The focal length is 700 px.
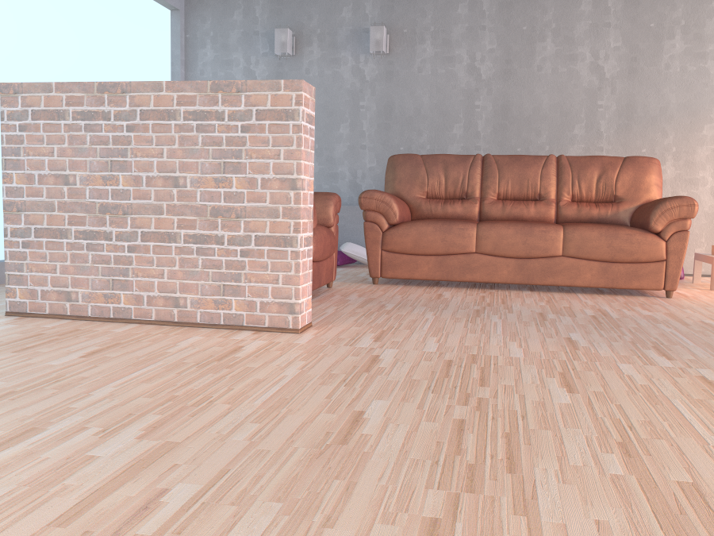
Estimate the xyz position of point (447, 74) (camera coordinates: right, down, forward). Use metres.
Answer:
(0.81, -1.74, 6.35)

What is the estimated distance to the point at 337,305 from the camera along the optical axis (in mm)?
3852

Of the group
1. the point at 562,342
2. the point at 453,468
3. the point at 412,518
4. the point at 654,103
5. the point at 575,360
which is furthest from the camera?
the point at 654,103

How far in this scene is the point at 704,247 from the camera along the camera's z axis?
6.05 metres

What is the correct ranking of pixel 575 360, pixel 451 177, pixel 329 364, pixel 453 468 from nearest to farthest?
pixel 453 468 < pixel 329 364 < pixel 575 360 < pixel 451 177

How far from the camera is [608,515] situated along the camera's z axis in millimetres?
1280

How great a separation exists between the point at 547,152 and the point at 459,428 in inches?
193

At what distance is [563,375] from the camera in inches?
92.9

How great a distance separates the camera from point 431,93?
639 cm

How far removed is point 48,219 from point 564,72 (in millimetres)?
4609

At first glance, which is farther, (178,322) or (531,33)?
(531,33)

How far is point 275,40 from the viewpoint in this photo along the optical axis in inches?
254

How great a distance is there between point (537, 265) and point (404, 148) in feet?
7.42

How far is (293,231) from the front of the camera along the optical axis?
9.72 ft

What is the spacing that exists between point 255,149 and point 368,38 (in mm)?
3882

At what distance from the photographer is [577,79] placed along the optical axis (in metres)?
6.14

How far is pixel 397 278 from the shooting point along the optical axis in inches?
190

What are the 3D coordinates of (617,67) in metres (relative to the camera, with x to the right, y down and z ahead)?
(2.24, -1.72, 6.07)

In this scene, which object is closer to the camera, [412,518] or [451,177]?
[412,518]

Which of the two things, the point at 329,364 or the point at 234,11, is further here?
the point at 234,11

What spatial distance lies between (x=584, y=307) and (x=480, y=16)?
11.0ft

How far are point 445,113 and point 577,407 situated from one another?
4760mm

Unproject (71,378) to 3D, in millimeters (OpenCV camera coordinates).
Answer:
(-880, 340, 2167)
